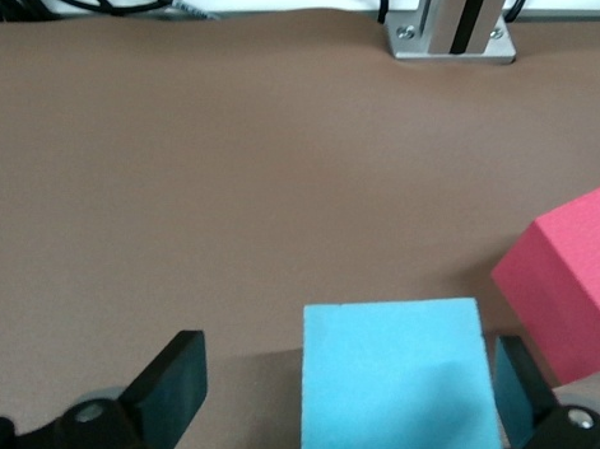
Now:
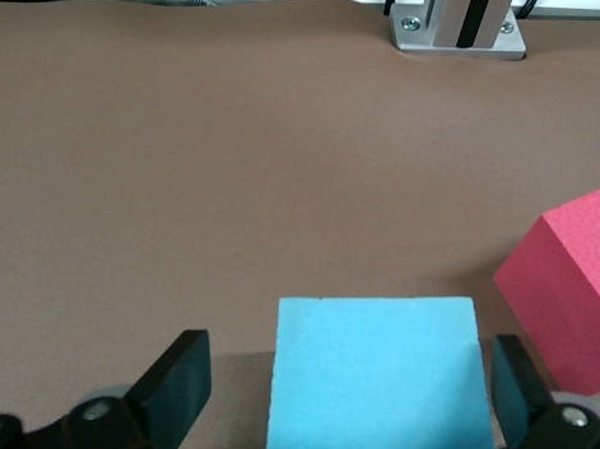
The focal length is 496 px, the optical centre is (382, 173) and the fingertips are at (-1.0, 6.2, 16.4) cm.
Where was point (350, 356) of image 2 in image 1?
[369, 354]
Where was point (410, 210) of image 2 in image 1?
[413, 213]
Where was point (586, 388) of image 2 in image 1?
[577, 372]
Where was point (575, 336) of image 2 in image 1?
[566, 327]
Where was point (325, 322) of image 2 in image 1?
[345, 325]
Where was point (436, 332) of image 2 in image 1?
[444, 331]
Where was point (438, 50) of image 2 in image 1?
[433, 57]
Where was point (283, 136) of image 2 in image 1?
[290, 146]
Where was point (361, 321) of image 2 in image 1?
[377, 323]
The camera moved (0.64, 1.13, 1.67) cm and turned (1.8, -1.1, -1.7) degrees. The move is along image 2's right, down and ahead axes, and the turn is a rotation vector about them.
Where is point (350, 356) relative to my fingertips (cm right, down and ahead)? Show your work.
In image 1: (369, 354)
Lens distortion: small
With the camera's turn undone = (369, 354) rotated by (-1.8, 1.1, 1.7) degrees = (373, 371)
Shift in x = 373 - 350 = 23 px
Pixels from centre = 373 - 382 = -9 px
Depth = (focal length × move right - pixels from centre × move ahead) / shift = (496 × 0.64 - (-9) × 1.67) / 23 = (317.44 - (-15.03)) / 23 = 332.47 / 23 = 14.5 cm
Right of the camera = (x - centre x) × depth / focal length = (350 - 382) × 14.5 / 496 = -0.9 cm
Down from the camera = (y - centre y) × depth / focal length = (356 - 173) × 14.5 / 496 = 5.3 cm
From the fingertips = (right, down, depth) - fingertips = (-0.9, 5.3, 14.5) - (-1.0, 6.2, 16.4) = (0.1, -0.9, -1.9) cm
Is that point where the fingertips would close? maybe
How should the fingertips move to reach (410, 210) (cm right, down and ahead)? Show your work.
In image 1: (413, 213)
Lens distortion: small
With the camera's turn undone = (413, 213) rotated by (-1.8, 1.1, 1.7) degrees = (421, 230)
Shift in y = 230 - 210 = 20 px
Pixels from centre = 230 - 173 = 57 px
Depth = (focal length × move down - pixels from centre × move ahead) / shift = (496 × 1.13 - 57 × 1.67) / 20 = (560.48 - 95.19) / 20 = 465.29 / 20 = 23.3 cm
Right of the camera = (x - centre x) × depth / focal length = (410 - 382) × 23.3 / 496 = 1.3 cm
Down from the camera = (y - centre y) × depth / focal length = (210 - 173) × 23.3 / 496 = 1.7 cm
From the fingertips = (right, down, depth) - fingertips = (1.3, 1.7, 23.3) - (-1.0, 6.2, 16.4) = (2.3, -4.5, 6.9) cm
Is that point where the fingertips would close? no
